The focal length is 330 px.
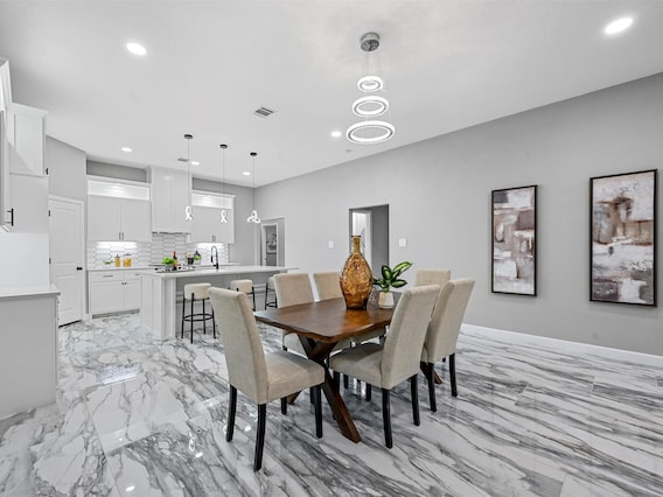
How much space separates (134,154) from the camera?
560 centimetres

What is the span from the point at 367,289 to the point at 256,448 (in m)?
1.36

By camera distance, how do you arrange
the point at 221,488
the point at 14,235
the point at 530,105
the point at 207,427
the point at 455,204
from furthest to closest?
the point at 455,204 → the point at 530,105 → the point at 14,235 → the point at 207,427 → the point at 221,488

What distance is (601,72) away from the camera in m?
3.30

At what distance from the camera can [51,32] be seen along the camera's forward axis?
7.91 feet

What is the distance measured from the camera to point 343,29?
249 cm

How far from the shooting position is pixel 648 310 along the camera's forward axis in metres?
3.43

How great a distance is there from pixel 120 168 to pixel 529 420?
7.42 m

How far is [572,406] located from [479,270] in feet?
7.24

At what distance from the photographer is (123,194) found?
6468mm

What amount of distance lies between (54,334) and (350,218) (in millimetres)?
4783

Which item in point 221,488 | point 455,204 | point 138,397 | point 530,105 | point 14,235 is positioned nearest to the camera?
point 221,488

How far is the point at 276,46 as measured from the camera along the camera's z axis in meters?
2.66

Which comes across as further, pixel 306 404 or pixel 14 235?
pixel 14 235

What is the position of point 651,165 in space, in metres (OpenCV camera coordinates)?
(3.22, -0.84, 3.42)

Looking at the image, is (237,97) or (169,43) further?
(237,97)

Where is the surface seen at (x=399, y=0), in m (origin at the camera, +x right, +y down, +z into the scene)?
(0.46, -1.67, 2.22)

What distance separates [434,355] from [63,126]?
17.5 ft

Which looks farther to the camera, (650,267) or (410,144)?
(410,144)

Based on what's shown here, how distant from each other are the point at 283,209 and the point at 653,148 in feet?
20.2

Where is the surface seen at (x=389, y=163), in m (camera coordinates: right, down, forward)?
(0.98, -1.46, 5.64)

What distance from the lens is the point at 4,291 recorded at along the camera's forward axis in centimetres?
248

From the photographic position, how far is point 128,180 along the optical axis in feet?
20.9
